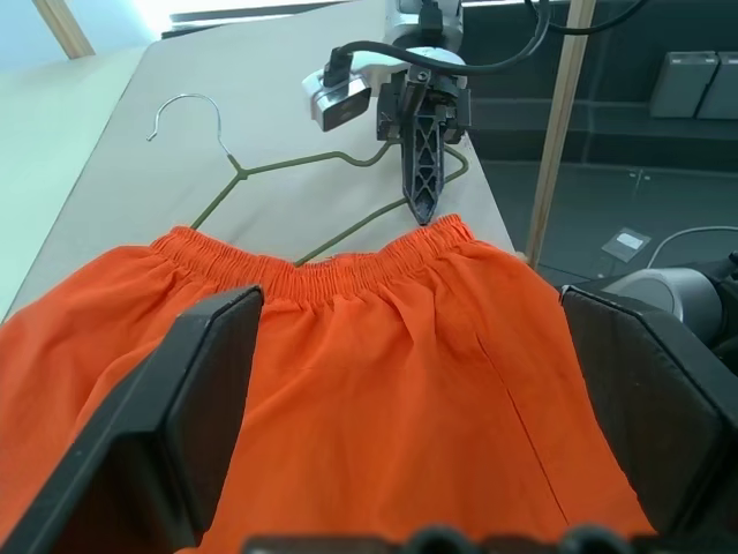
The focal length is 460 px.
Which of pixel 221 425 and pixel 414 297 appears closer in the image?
pixel 221 425

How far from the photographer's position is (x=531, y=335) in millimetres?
259

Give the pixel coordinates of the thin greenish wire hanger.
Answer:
(240, 173)

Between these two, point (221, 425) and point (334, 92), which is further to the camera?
point (334, 92)

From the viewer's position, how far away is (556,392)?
0.787 ft

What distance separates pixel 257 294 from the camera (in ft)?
0.33

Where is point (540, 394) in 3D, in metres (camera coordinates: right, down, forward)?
(0.091, 0.063, 0.241)

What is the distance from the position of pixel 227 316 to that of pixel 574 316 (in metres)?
0.07

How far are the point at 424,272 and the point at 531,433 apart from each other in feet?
0.38

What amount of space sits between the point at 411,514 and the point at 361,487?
27mm

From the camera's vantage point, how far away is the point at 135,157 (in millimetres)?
467

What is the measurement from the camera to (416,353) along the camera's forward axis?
0.26m

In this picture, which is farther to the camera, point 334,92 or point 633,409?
point 334,92

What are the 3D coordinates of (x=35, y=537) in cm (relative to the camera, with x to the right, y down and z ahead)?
(-3.7, 2.9, 5.0)

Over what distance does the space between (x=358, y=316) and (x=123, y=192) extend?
0.29 m

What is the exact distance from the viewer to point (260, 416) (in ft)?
0.80

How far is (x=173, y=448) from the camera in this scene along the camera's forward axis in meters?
0.06

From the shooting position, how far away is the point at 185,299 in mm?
299
